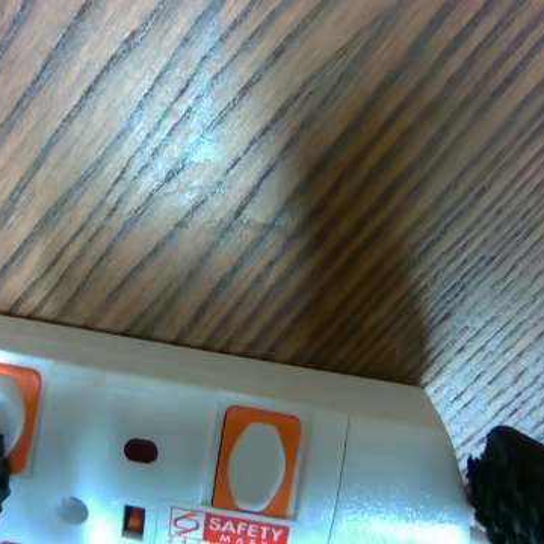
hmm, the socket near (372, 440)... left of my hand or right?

right

